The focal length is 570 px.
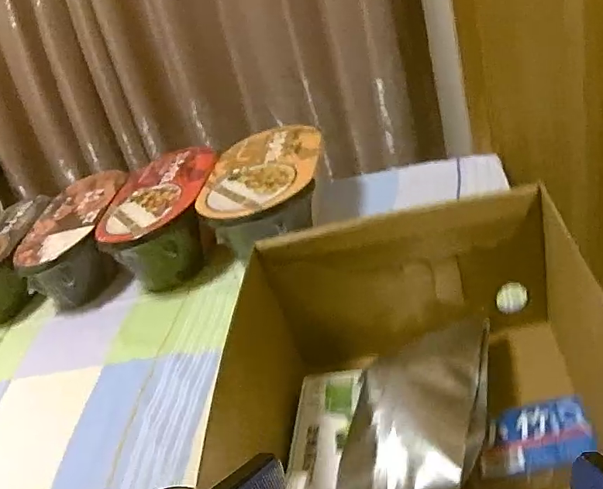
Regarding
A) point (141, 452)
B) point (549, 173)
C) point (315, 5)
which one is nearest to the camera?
point (141, 452)

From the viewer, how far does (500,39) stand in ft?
1.96

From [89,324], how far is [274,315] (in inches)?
11.71

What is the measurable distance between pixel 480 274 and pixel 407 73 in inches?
45.64

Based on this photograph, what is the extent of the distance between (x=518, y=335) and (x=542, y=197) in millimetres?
112

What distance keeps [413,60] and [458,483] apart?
1312 millimetres

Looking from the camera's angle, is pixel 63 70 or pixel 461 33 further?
pixel 63 70

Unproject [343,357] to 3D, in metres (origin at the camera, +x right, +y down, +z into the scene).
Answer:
(0.032, 0.086, 0.443)

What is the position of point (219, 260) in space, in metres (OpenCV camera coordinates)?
(-0.088, 0.016, 0.628)

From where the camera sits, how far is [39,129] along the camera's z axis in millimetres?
1597

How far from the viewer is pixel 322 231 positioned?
38.3 cm

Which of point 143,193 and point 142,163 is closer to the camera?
point 143,193

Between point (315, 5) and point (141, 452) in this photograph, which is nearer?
point (141, 452)

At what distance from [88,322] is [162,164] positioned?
7.88 inches

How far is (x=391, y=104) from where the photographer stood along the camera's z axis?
58.88 inches

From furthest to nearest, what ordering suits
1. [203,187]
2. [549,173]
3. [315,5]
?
[315,5]
[549,173]
[203,187]

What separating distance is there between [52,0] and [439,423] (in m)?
1.53

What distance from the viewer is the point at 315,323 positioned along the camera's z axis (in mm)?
427

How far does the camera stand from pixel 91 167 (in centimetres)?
160.0

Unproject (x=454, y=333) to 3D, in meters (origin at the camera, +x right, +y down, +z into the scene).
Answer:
(0.093, 0.055, 0.347)

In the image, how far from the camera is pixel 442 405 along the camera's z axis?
299mm

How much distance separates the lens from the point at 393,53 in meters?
1.42

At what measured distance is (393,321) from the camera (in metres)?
0.42
